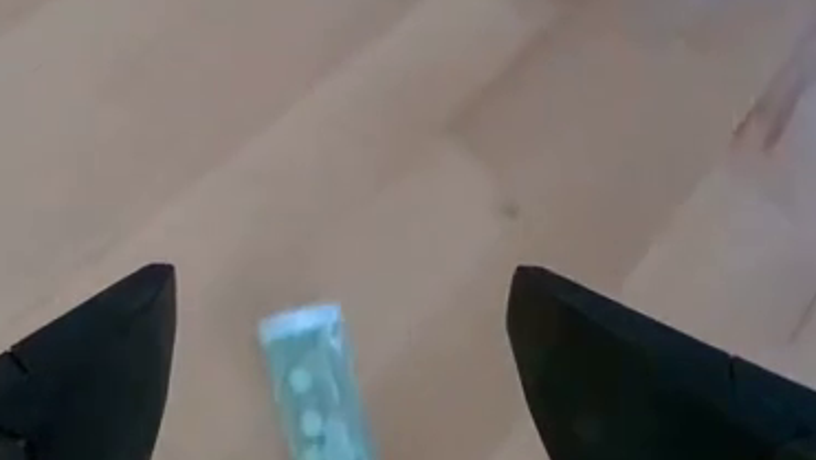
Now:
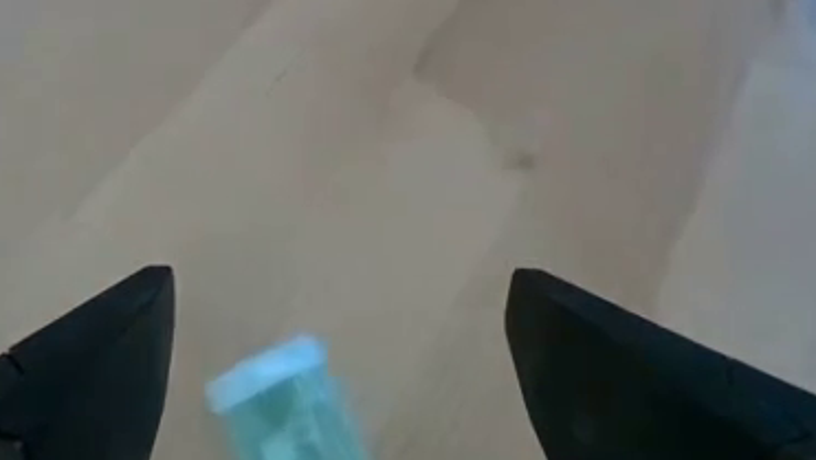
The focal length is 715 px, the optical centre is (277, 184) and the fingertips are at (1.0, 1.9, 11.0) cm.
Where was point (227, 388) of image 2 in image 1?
[273, 327]
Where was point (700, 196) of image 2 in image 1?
[641, 266]
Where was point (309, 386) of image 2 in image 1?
[328, 335]
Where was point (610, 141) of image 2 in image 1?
[582, 210]
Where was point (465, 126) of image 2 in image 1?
[475, 178]
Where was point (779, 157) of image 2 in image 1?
[711, 249]
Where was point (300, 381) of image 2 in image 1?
[323, 331]
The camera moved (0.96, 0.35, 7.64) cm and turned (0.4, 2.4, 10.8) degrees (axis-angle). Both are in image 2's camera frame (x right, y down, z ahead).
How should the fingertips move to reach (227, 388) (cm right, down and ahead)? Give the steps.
In image 1: (273, 327)
Lens distortion: small
Corrected for the turn = (273, 327) rotated by (-0.4, -2.4, -10.8) degrees = (271, 333)
Disparity in y = 333 - 388 = -55 px
Pixels from centre = 333 - 184 = 149 px
Depth = (focal length * move down - pixels from centre * move ahead) / disparity = (715 * 0.35 - 149 * 7.64) / (-55) = (250.25 - 1138.36) / (-55) = -888.11 / (-55) = 16.1 cm
Right of the camera = (x - centre x) * depth / focal length = (227 - 277) * 16.1 / 715 = -1.1 cm
Down from the camera = (y - centre y) * depth / focal length = (388 - 184) * 16.1 / 715 = 4.6 cm
From the fingertips = (right, down, depth) - fingertips = (-1.1, 4.6, 16.1) - (1.0, 1.9, 11.0) = (-2.1, 2.7, 5.1) cm
If I closed now, would that point be between the fingertips? no
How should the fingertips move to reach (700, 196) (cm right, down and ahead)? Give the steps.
In image 1: (641, 266)
Lens distortion: small
Corrected for the turn = (641, 266) rotated by (-0.4, -2.4, -10.8) degrees = (613, 204)
Disparity in x = 613 - 700 = -87 px
Pixels from centre = 613 - 277 = 336 px
Depth = (focal length * move right - pixels from centre * move ahead) / disparity = (715 * 0.96 - 336 * 7.64) / (-87) = (686.4 - 2567.04) / (-87) = -1880.64 / (-87) = 21.6 cm
Right of the camera = (x - centre x) * depth / focal length = (700 - 277) * 21.6 / 715 = 12.8 cm
Down from the camera = (y - centre y) * depth / focal length = (196 - 184) * 21.6 / 715 = 0.4 cm
From the fingertips = (right, down, depth) - fingertips = (12.8, 0.4, 21.6) - (1.0, 1.9, 11.0) = (11.8, -1.5, 10.6) cm
If I closed now, would that point be between the fingertips? no
